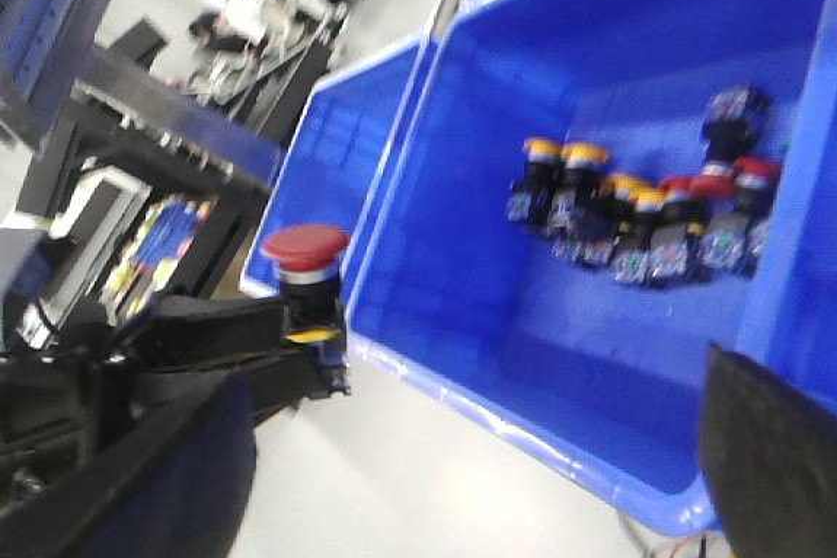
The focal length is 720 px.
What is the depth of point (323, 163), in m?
1.099
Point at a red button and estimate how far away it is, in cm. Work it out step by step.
Position in the image: (302, 248)
Endpoints: (261, 248), (345, 248)
Size in the image = 345 − 261 = 84 px
Actual size ≈ 3.7 cm
Distance from the camera = focal length × actual size ÷ size in the image = 720 × 3.7 ÷ 84 = 31.7 cm
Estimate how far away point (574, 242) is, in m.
0.605
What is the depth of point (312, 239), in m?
0.325
